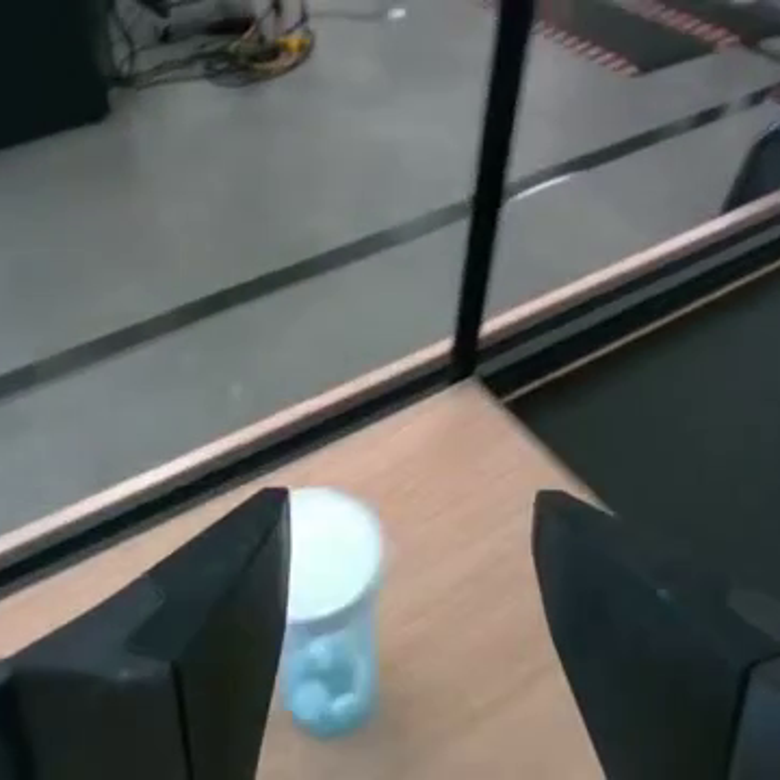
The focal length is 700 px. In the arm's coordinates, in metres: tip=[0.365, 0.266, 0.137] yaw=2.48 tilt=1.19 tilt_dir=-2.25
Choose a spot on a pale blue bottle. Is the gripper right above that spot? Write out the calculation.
Pale blue bottle: pixel (328, 607)
Where the gripper would land: (388, 728)
Gap right in the picture ≈ -0.014 m
Gap up in the picture ≈ -0.005 m, after correcting for the viewing angle (in raw pixels, the point is above the landing spot)
Picture right, in the arm's axes = (cos(yaw), sin(yaw)) = (cos(2.48), sin(2.48)) = (-0.789, 0.614)
Picture up, in the arm's axes = (-sin(yaw), cos(yaw)) = (-0.614, -0.789)
Move = gap right × picture right + gap up × picture up = -0.014 × (-0.789, 0.614) + (-0.005) × (-0.614, -0.789) = (0.014, -0.005) m
Target = tip + move = (0.365, 0.266) + (0.014, -0.005) = (0.379, 0.261) m
Length of the move = √(0.014² + (-0.005)²) = 0.015 m
Lined up (within 0.02 m)? 0.015 < 0.02, so yes
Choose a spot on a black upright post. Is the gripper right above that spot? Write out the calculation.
Black upright post: pixel (497, 174)
Where the gripper would land: (388, 728)
Gap right in the picture ≈ 0.028 m
Gap up in the picture ≈ 0.104 m
Picture right, in the arm's axes = (cos(yaw), sin(yaw)) = (cos(2.48), sin(2.48)) = (-0.789, 0.614)
Picture up, in the arm's axes = (-sin(yaw), cos(yaw)) = (-0.614, -0.789)
Move = gap right × picture right + gap up × picture up = 0.028 × (-0.789, 0.614) + 0.104 × (-0.614, -0.789) = (-0.086, -0.065) m
Target = tip + move = (0.365, 0.266) + (-0.086, -0.065) = (0.279, 0.201) m
Length of the move = √((-0.086)² + (-0.065)²) = 0.108 m
Lined up (within 0.02 m)? 0.108 ≥ 0.02, so no
